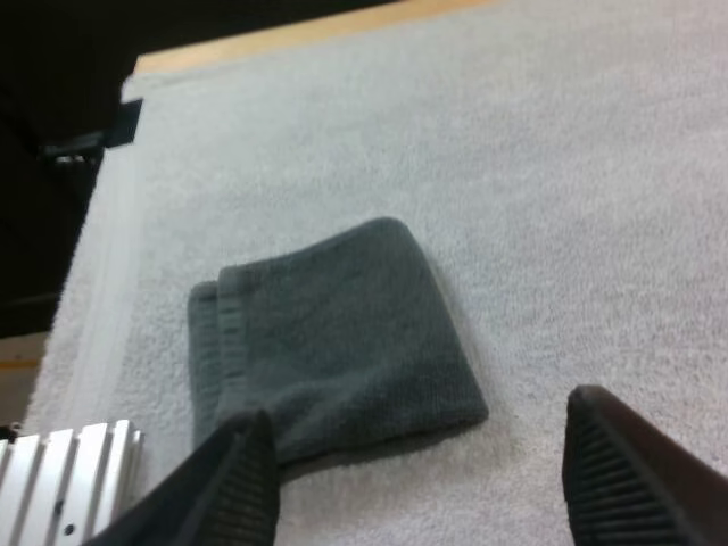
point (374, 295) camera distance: 35.7 cm.
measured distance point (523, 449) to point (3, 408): 125.1 cm.
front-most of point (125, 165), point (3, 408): Point (125, 165).
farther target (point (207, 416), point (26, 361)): Point (26, 361).
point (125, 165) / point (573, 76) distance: 33.5 cm.
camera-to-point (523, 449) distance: 31.7 cm.
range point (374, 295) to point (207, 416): 10.2 cm.
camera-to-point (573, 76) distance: 49.4 cm.
